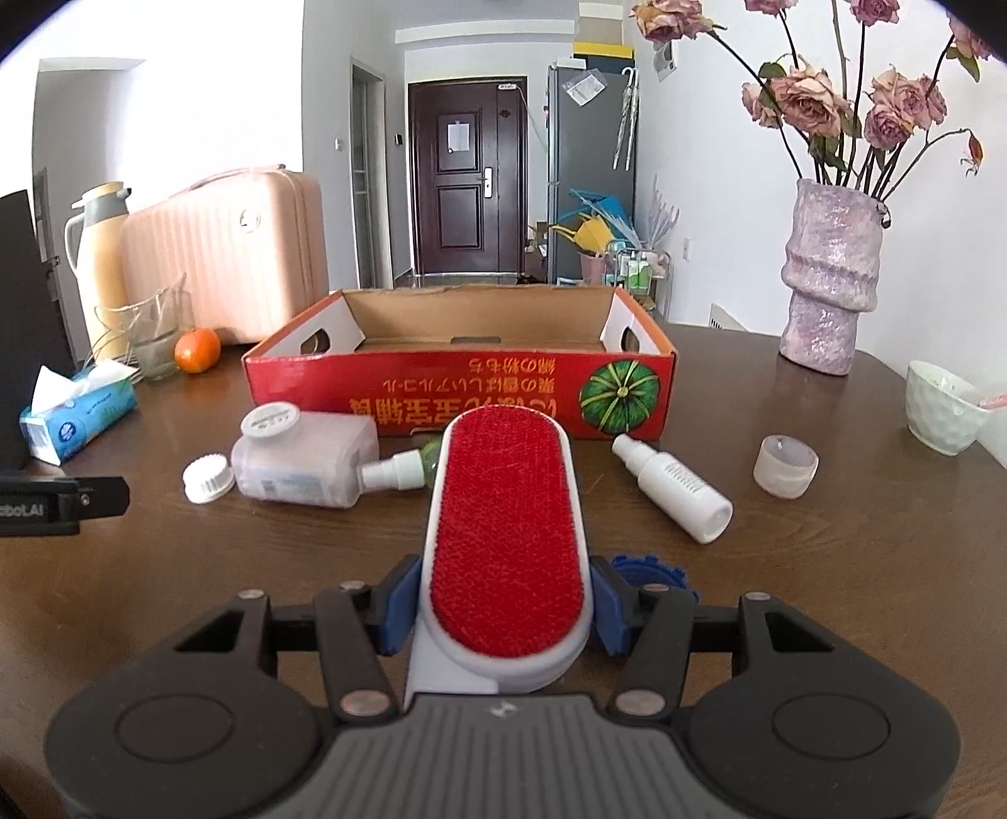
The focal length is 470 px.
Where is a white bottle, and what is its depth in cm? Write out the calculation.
Location: (674, 489)
Edge pixels: (653, 503), (686, 466)
Apparent size = √((686 − 653)² + (503 − 466)²) = 50 px
Actual size ≈ 3.0 cm
Distance from the camera = focal length × actual size ÷ apparent size = 470 × 3.0 ÷ 50 = 28.2 cm
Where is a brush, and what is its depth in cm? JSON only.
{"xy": [507, 536], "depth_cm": 13.7}
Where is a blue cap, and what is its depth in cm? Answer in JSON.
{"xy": [649, 567], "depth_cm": 21.3}
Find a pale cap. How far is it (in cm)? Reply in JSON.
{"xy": [785, 467], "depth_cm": 27.7}
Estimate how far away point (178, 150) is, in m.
2.03
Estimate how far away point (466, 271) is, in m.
4.62
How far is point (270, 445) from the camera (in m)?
0.27
